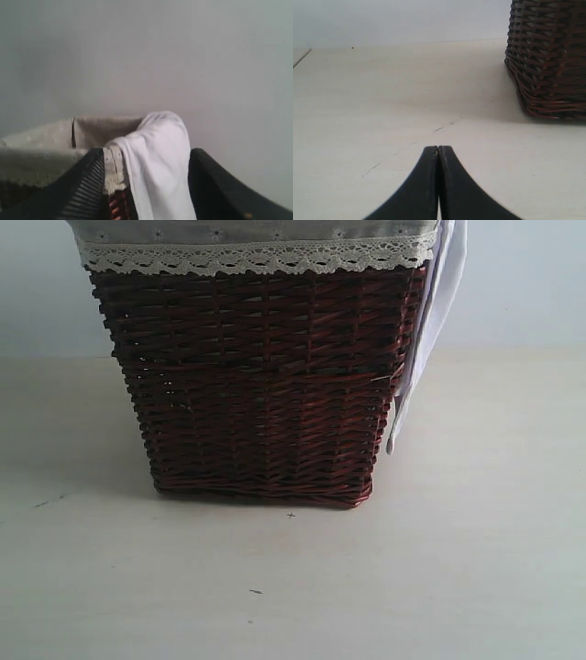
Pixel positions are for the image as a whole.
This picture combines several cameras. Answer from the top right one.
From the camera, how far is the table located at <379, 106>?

17.0 in

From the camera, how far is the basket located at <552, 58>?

13.2 in

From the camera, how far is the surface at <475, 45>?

25.1 in

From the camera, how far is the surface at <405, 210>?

2.6 in

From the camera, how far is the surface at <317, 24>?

24.4 in

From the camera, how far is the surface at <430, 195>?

3.0 in

